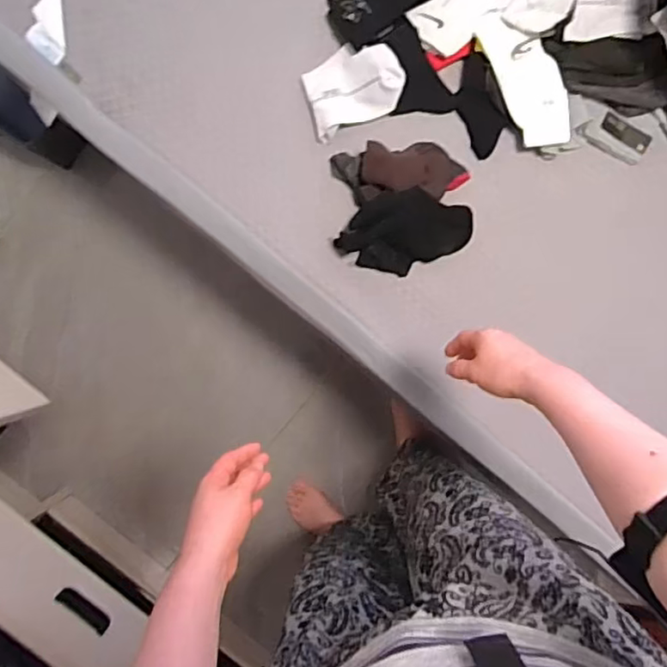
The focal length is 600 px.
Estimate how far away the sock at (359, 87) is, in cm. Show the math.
Opposite edges: (309, 108), (401, 66)
True size ≈ 14.6 cm
Size in the image = sqrt((401 - 309)^2 + (108 - 66)^2) = 101 px
Depth = focal length * true size / size in the image = 600 * 14.6 / 101 = 86.7 cm
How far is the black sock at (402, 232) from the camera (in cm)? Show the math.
Opposite edges: (355, 264), (471, 209)
True size ≈ 18.5 cm
Size in the image = sqrt((471 - 355)^2 + (264 - 209)^2) = 128 px
Depth = focal length * true size / size in the image = 600 * 18.5 / 128 = 86.7 cm
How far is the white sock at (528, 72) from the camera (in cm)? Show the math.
Opposite edges: (498, 12), (556, 145)
True size ≈ 20.8 cm
Size in the image = sqrt((556 - 498)^2 + (145 - 12)^2) = 145 px
Depth = focal length * true size / size in the image = 600 * 20.8 / 145 = 86.1 cm
